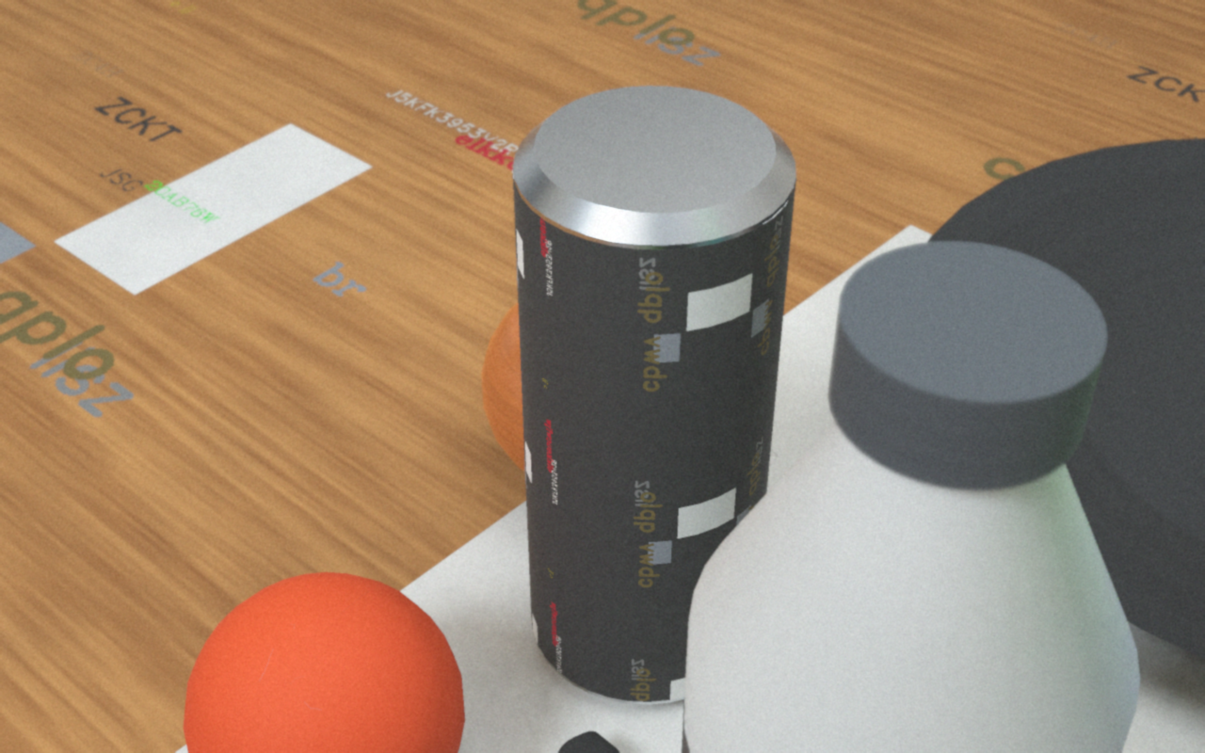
Prompt: Could you figure out which of the spot at 799,236 and the spot at 315,600 is farther away?
Response: the spot at 799,236

Prompt: Could you figure out which of the spot at 865,624 and the can located at 644,366 is farther away?
Response: the can located at 644,366

Prompt: Could you figure out which of the spot at 842,426 and the spot at 776,210 is farther away?
Response: the spot at 776,210

Prompt: Could you figure out which of the spot at 190,487 and the spot at 240,226 is farther away?
Response: the spot at 240,226

Prompt: Any idea how far the spot at 190,487 is from the can located at 644,366?
Response: 17.5 cm

